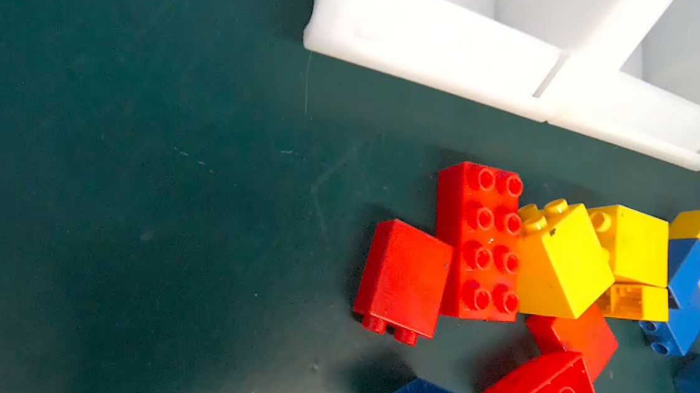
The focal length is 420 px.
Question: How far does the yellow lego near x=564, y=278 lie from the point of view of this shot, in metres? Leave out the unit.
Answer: 0.180

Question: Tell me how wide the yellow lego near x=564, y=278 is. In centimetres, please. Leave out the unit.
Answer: 4.0

